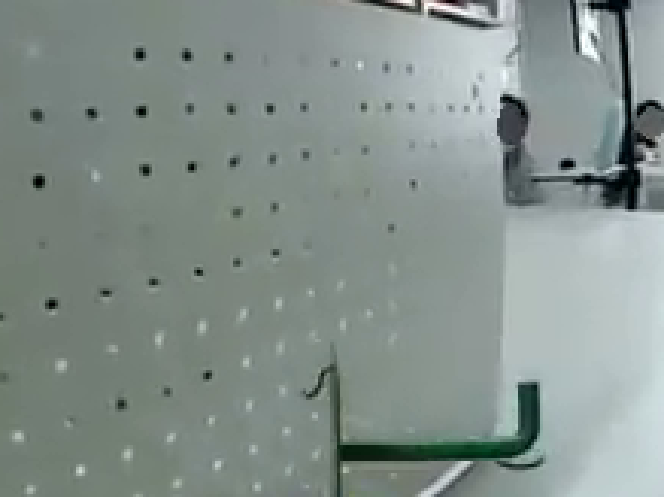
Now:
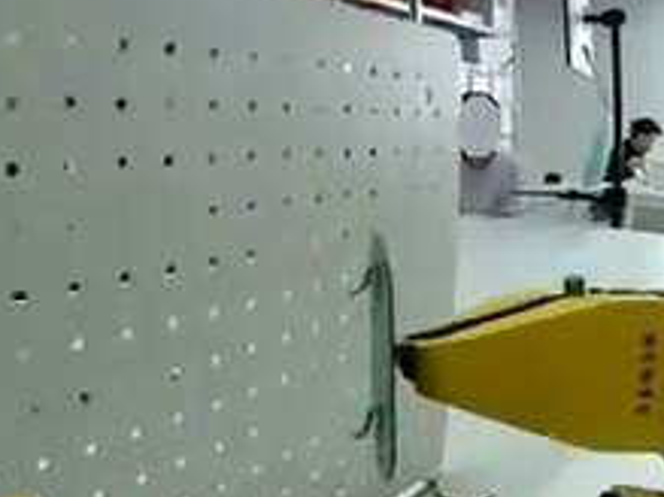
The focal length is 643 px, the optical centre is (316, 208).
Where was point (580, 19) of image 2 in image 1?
[586, 6]
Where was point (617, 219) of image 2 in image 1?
[631, 201]
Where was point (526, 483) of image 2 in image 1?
[577, 442]
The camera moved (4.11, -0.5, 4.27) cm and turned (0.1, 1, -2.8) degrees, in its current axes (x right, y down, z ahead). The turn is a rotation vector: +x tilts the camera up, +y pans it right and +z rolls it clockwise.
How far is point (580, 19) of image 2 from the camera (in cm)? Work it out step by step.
Same point in image 1: (586, 6)
Lens distortion: too large to triangulate
Estimated depth ≈ 199.1 cm
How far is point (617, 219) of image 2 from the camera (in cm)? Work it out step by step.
Same point in image 1: (631, 201)
Lens distortion: too large to triangulate
Estimated depth ≈ 209.4 cm
